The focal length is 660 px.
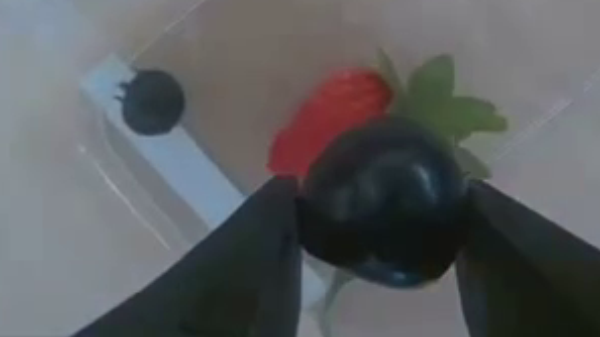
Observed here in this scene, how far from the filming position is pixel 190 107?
16.2cm

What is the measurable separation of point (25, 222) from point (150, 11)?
63mm

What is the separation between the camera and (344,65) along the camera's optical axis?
0.530 ft

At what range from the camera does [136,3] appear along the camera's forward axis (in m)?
0.157

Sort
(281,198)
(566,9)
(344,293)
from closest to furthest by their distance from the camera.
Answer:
(281,198), (566,9), (344,293)

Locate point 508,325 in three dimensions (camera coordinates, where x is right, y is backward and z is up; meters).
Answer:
(0.026, -0.083, -0.020)

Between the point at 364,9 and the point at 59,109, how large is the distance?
0.080 metres

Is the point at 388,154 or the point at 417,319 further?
the point at 417,319

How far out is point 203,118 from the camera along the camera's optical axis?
6.44 inches

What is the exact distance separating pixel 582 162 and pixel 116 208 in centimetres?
12.5

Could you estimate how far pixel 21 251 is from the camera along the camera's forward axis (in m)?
0.173

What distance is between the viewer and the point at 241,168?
0.551 ft

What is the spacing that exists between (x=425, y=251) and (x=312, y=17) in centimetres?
8.0

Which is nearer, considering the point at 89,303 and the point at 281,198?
the point at 281,198

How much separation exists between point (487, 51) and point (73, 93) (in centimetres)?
10.5

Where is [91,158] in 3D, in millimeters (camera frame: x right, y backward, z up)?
(-52, -167, 3)

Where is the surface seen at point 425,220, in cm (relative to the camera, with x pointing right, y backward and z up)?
(1.8, -9.6, -0.7)

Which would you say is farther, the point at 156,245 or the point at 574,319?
the point at 156,245

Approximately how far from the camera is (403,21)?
0.160m

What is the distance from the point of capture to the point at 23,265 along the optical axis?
174 millimetres

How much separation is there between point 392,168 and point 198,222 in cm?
8.9

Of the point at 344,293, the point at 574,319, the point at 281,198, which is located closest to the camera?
the point at 574,319

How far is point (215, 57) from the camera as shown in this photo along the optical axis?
0.160 metres
